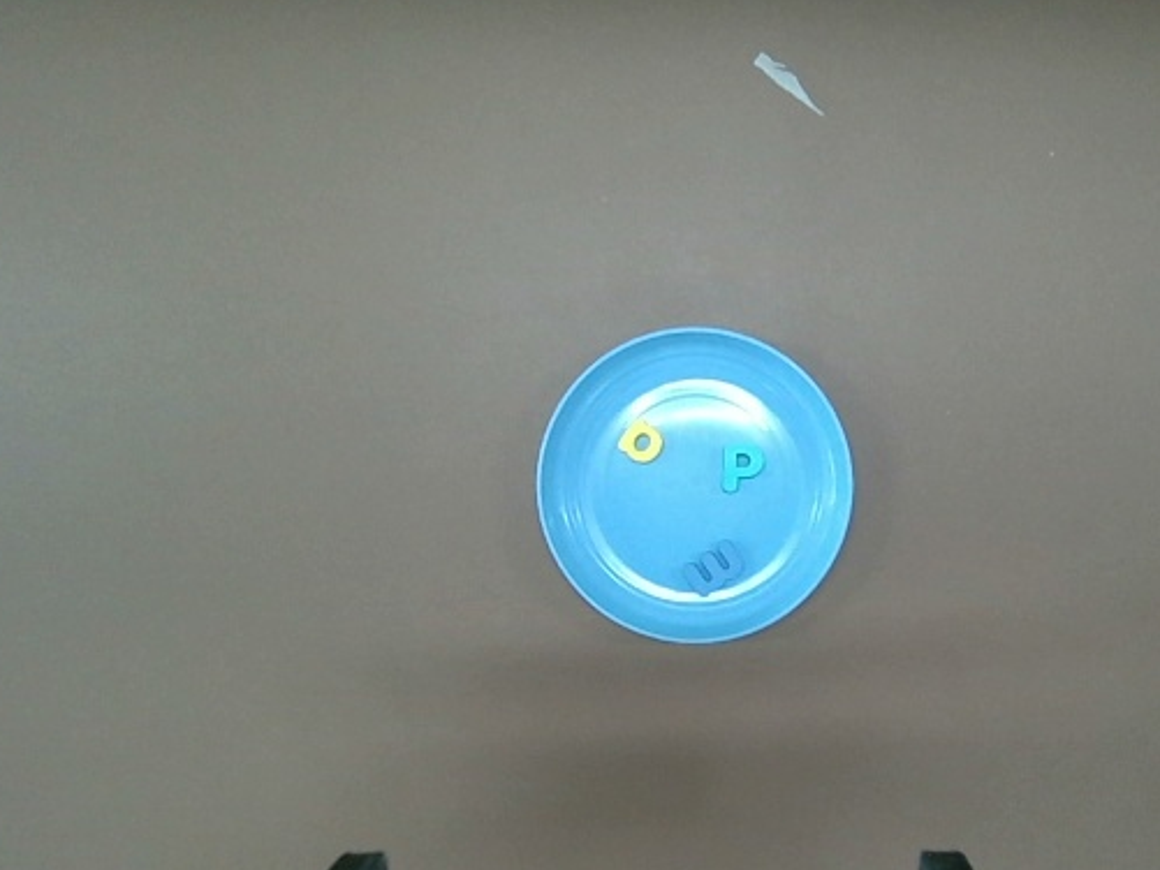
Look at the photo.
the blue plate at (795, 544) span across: 0.20 m
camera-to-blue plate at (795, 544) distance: 0.58 m
